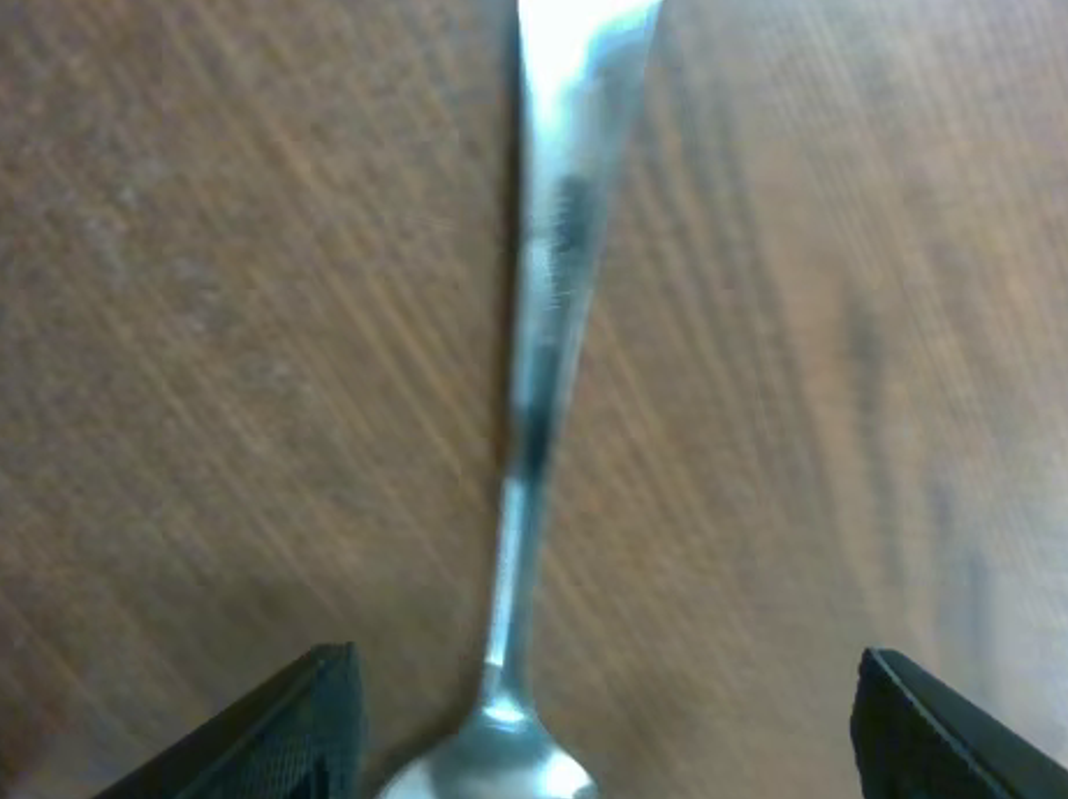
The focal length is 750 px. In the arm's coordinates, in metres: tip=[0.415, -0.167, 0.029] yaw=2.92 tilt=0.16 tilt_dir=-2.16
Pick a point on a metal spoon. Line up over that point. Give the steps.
Metal spoon: at (527, 434)
Going straight down, the gripper lands at: (588, 548)
Error right in the picture ≈ -0.010 m
Error up in the picture ≈ 0.021 m
Picture right, in the arm's axes = (cos(yaw), sin(yaw)) = (cos(2.92), sin(2.92)) = (-0.976, 0.220)
Picture up, in the arm's axes = (-sin(yaw), cos(yaw)) = (-0.220, -0.976)
Move = error right · picture right + error up · picture up = -0.010 · (-0.976, 0.220) + 0.021 · (-0.220, -0.976) = (0.005, -0.023) m
New position = tip + move = (0.415, -0.167) + (0.005, -0.023) = (0.420, -0.190) m
Distance to move = √(0.005² + (-0.023)²) = 0.024 m
Already lined up (within 0.02 m)? 0.024 ≥ 0.02, so no
